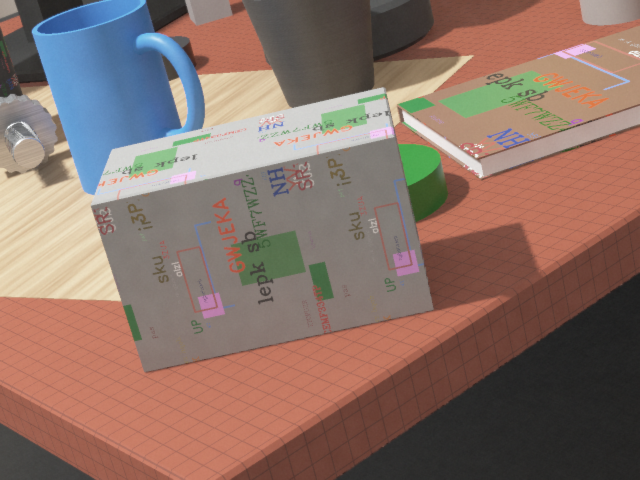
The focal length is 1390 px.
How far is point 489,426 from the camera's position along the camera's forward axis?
1994 millimetres

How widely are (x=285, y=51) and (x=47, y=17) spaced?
1.316 ft

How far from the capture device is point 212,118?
897 mm

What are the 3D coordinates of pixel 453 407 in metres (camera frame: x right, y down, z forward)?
(0.199, 0.249, 2.064)

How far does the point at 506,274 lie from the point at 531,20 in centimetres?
38.5

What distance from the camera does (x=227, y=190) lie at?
55.2 centimetres

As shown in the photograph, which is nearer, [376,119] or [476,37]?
[376,119]

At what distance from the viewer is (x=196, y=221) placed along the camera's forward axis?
557 millimetres

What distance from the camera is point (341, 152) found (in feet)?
1.794

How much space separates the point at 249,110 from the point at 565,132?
0.259 metres

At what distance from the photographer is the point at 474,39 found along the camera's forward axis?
92.4 centimetres

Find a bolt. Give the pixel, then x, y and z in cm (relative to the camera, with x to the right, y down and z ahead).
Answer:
(25, 133), at (-18.0, -6.5, 84.5)

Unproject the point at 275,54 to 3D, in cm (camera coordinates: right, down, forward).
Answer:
(-2.7, -11.4, 85.4)

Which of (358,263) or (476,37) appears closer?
(358,263)

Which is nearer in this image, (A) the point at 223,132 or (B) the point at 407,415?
(B) the point at 407,415

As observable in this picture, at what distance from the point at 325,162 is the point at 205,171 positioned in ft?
0.161

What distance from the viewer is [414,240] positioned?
562 millimetres

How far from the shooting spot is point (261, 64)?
991 mm
